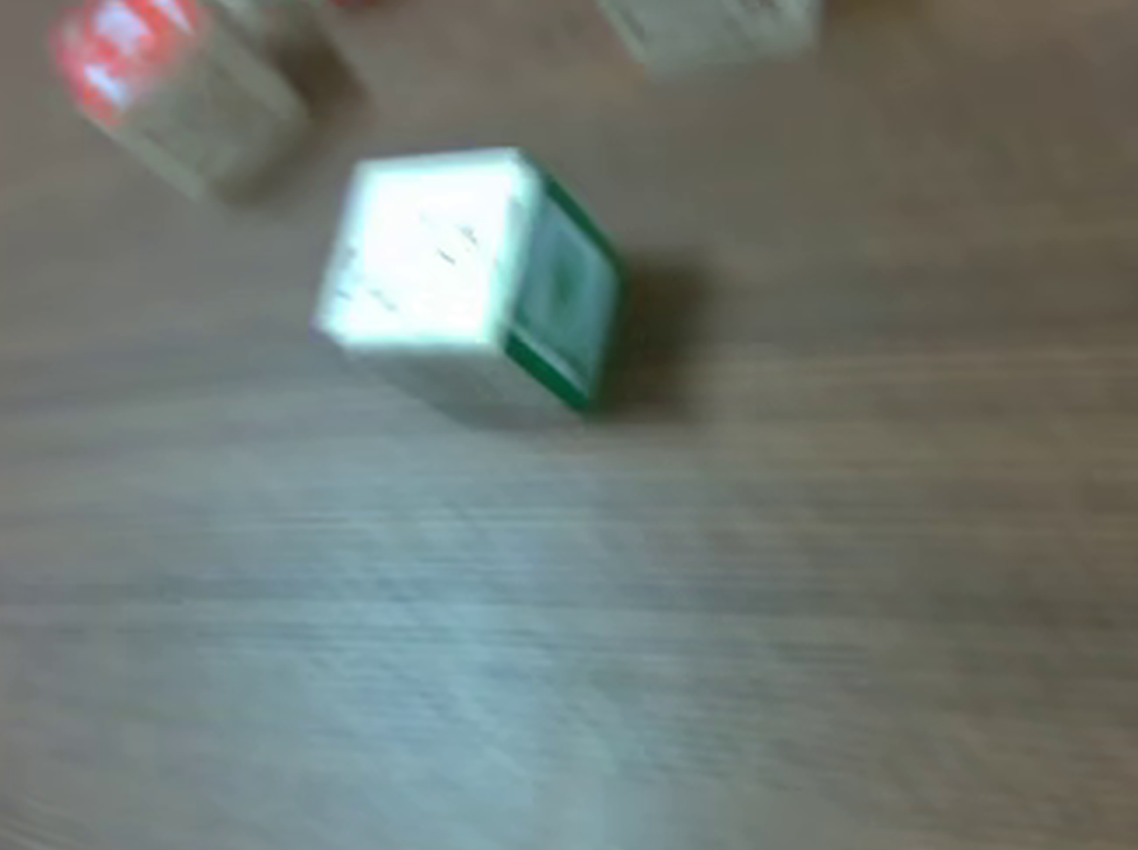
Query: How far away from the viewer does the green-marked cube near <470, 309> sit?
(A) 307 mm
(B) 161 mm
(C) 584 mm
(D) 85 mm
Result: (B) 161 mm
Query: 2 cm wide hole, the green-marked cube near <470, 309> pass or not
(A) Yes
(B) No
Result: (B) No
